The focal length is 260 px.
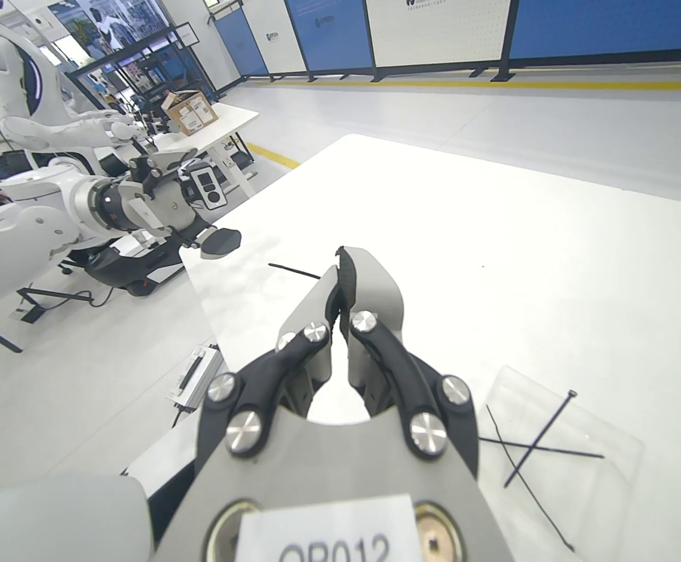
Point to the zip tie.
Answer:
[295, 271]

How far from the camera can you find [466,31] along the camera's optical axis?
5.918 feet

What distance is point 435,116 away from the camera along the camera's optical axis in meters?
1.798

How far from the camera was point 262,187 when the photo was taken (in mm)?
2031

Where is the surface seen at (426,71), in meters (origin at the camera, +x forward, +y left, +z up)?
(2.207, -0.766, 1.826)

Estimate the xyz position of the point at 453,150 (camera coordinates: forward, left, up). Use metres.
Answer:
(1.507, -0.686, 0.748)

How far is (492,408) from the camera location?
0.237 m

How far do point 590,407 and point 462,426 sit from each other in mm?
261

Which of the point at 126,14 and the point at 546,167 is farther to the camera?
the point at 126,14

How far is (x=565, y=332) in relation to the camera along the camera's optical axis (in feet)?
0.842

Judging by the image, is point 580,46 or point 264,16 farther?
point 264,16

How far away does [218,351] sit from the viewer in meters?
1.137

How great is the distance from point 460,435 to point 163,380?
163.6 centimetres

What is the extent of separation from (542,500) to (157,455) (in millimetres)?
863

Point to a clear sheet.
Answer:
[610,430]

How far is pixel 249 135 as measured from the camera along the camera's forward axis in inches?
111.40

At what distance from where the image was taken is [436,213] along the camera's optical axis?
41.3 cm

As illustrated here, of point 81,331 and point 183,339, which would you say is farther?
point 81,331

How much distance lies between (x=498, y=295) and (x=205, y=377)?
1.270m
